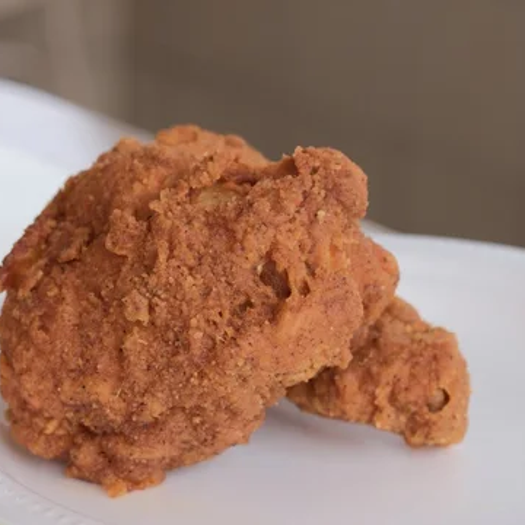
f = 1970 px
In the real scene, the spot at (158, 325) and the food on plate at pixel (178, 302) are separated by 0.8cm, point to point.
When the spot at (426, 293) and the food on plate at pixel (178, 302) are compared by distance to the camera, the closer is the food on plate at pixel (178, 302).
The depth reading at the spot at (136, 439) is 50.9cm.
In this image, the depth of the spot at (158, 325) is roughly 49.6cm.
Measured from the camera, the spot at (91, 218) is 52.2cm away.
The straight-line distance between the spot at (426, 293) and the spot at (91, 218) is 13.8cm.
